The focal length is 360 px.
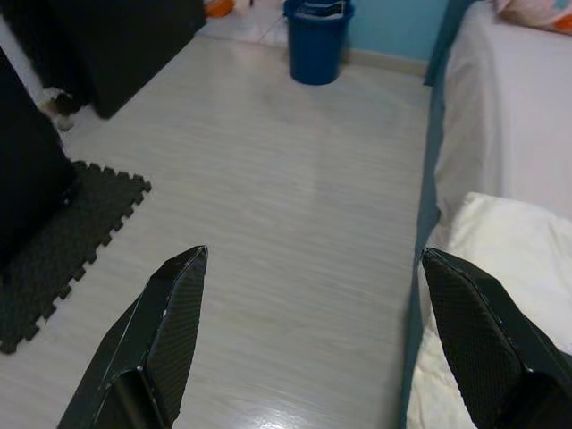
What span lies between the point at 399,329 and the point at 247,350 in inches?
13.41

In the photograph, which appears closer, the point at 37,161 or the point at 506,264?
the point at 506,264

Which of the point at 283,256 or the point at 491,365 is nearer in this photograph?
the point at 491,365

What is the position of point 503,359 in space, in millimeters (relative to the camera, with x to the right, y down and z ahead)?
(42, 29, 71)

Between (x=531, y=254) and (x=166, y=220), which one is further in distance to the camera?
(x=166, y=220)

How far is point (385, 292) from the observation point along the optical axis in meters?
0.88

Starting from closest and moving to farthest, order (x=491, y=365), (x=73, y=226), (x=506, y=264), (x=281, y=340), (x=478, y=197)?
1. (x=491, y=365)
2. (x=506, y=264)
3. (x=478, y=197)
4. (x=281, y=340)
5. (x=73, y=226)

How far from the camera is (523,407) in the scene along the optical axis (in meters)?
0.07

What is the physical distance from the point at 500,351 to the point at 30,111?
105.5 centimetres

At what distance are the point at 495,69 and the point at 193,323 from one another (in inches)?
35.30

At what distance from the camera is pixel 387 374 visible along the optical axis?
0.77 meters

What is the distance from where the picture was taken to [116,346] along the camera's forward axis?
7.1 cm

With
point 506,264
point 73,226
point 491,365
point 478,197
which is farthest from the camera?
point 73,226

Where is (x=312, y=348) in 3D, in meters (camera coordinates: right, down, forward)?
(0.056, 0.296, 0.799)

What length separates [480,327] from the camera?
3.14 inches

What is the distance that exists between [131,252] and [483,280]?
96.0cm

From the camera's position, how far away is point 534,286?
1.280 feet

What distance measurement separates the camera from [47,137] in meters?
0.93

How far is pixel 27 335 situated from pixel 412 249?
36.30 inches

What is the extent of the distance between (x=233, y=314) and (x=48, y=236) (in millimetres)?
554

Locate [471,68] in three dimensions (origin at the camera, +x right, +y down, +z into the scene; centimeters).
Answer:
(44.9, -34.8, 89.2)

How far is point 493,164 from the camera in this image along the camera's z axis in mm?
664

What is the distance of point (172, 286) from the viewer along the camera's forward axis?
0.08 m
